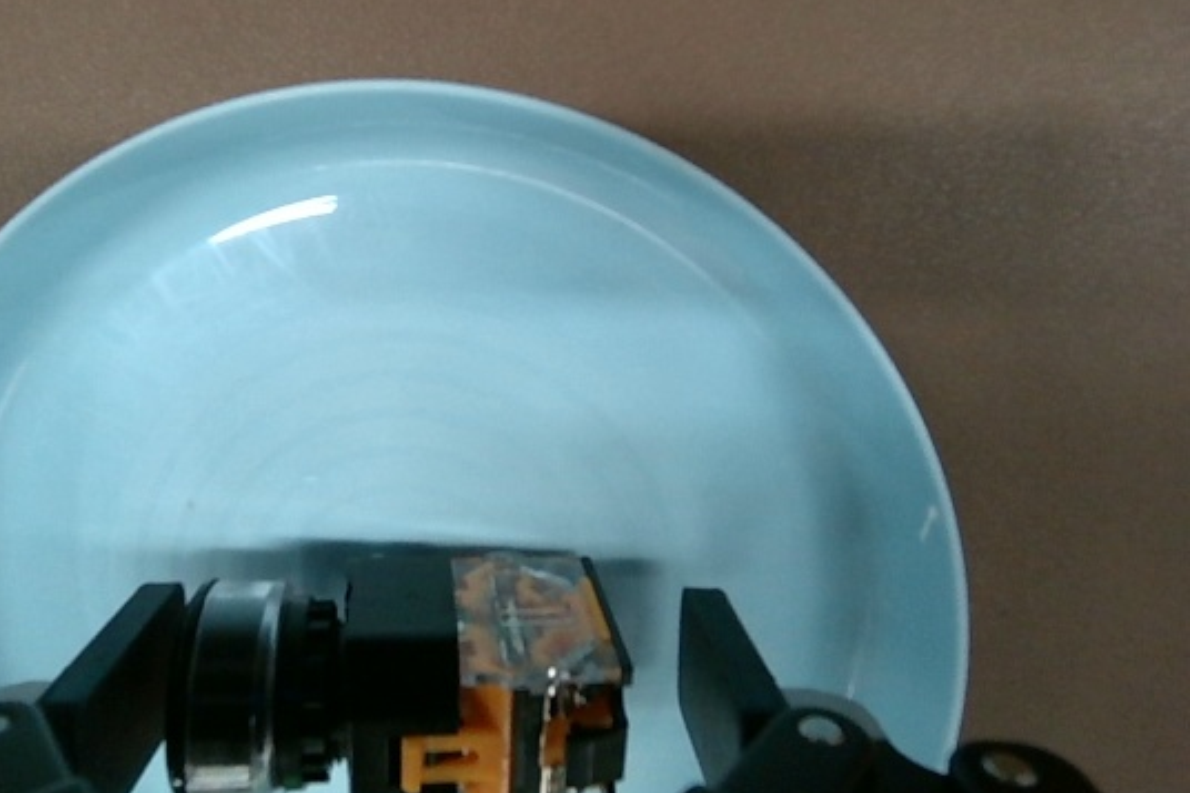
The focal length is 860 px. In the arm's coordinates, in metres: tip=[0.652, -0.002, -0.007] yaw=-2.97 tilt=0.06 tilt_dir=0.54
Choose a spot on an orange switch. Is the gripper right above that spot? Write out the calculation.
Orange switch: pixel (480, 669)
Going straight down, the gripper lands at: (432, 636)
Error right in the picture ≈ 0.011 m
Error up in the picture ≈ 0.013 m (measured parallel to the ground, though from here the point appears below the landing spot)
Picture right, in the arm's axes = (cos(yaw), sin(yaw)) = (cos(-2.97), sin(-2.97)) = (-0.985, -0.171)
Picture up, in the arm's axes = (-sin(yaw), cos(yaw)) = (0.171, -0.985)
Move = error right * picture right + error up * picture up = 0.011 * (-0.985, -0.171) + 0.013 * (0.171, -0.985) = (-0.009, -0.015) m
Goal = tip + move = (0.652, -0.002) + (-0.009, -0.015) = (0.643, -0.017) m
Length of the move = sqrt((-0.009)^2 + (-0.015)^2) = 0.017 m
Lined up (within 0.02 m)? 0.017 < 0.02, so yes
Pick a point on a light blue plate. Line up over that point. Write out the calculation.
Light blue plate: pixel (438, 103)
Going straight down, the gripper lands at: (432, 636)
Error right in the picture ≈ 0.007 m
Error up in the picture ≈ 0.096 m
Picture right, in the arm's axes = (cos(yaw), sin(yaw)) = (cos(-2.97), sin(-2.97)) = (-0.985, -0.171)
Picture up, in the arm's axes = (-sin(yaw), cos(yaw)) = (0.171, -0.985)
Move = error right * picture right + error up * picture up = 0.007 * (-0.985, -0.171) + 0.096 * (0.171, -0.985) = (0.010, -0.096) m
Goal = tip + move = (0.652, -0.002) + (0.010, -0.096) = (0.662, -0.098) m
Length of the move = sqrt(0.010^2 + (-0.096)^2) = 0.097 m
Lined up before moving (within 0.02 m)? 0.097 >= 0.02, so no
